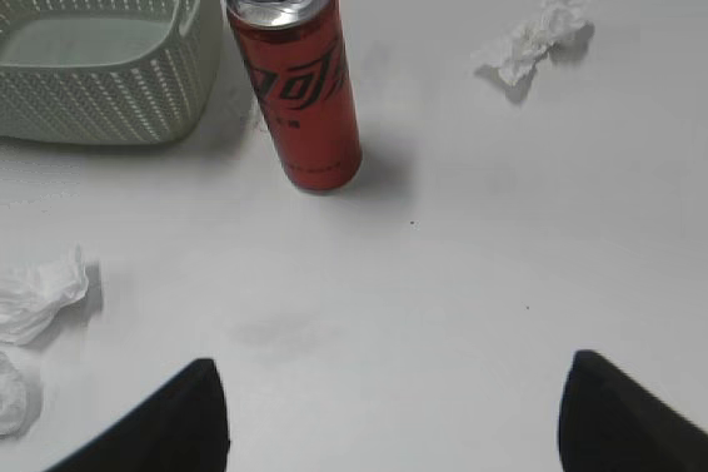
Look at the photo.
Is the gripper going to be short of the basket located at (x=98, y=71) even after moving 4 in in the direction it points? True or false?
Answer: True.
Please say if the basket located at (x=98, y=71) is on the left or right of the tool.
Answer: Left.
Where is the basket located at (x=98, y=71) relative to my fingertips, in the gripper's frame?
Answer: 6.6 in left, 1.3 in up, 11.0 in forward.
